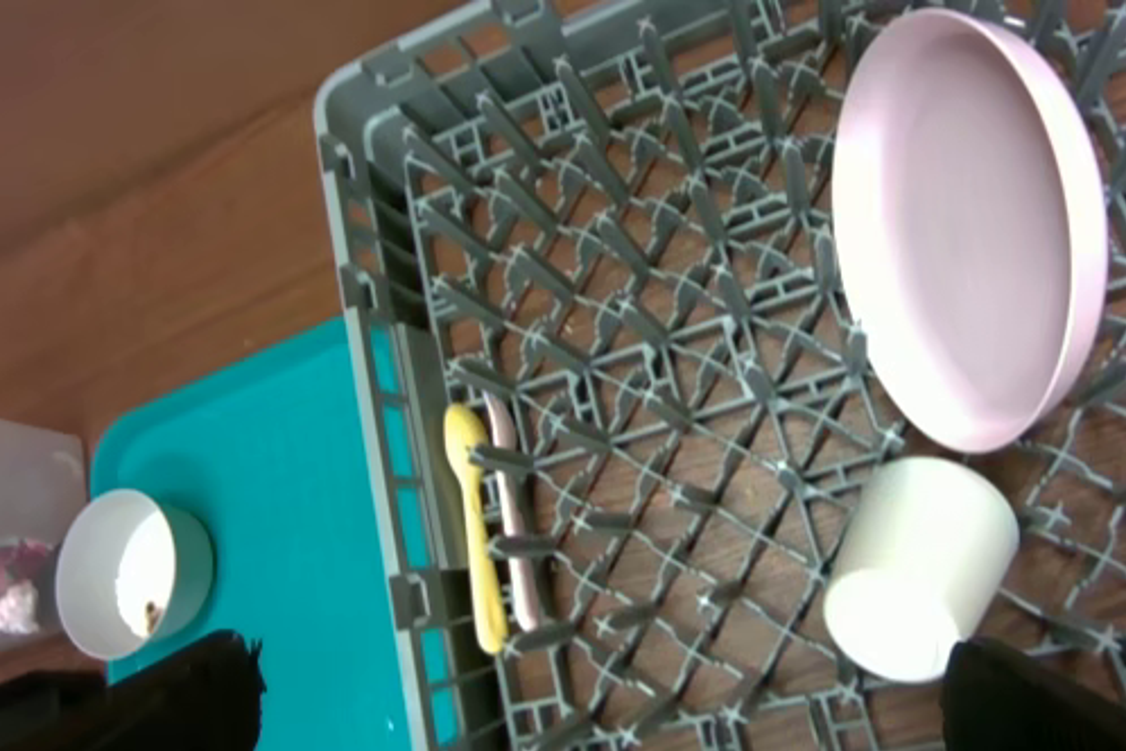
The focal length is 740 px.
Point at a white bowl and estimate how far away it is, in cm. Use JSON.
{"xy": [141, 539], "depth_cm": 57.4}
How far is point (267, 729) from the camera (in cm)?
51.9
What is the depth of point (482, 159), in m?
0.526
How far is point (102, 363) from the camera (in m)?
0.646
